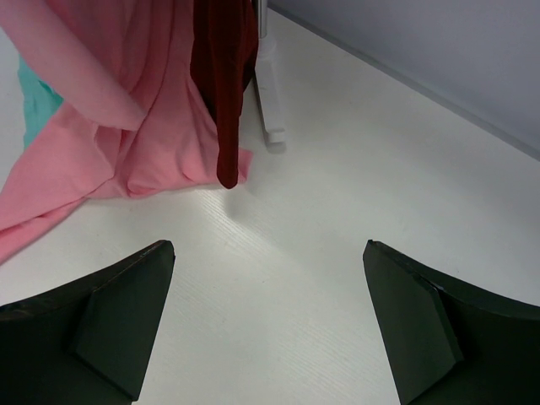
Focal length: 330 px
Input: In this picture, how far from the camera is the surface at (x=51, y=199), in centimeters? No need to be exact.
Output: 45 centimeters from the camera.
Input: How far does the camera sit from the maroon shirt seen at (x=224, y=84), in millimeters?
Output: 288 millimeters, roughly.
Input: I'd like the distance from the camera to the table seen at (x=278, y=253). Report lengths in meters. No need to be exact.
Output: It's about 0.45 meters away.
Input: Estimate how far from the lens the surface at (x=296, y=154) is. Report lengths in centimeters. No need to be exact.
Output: About 50 centimeters.
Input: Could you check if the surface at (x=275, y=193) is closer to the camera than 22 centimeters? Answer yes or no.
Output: no
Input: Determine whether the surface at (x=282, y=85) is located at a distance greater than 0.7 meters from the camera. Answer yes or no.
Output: no
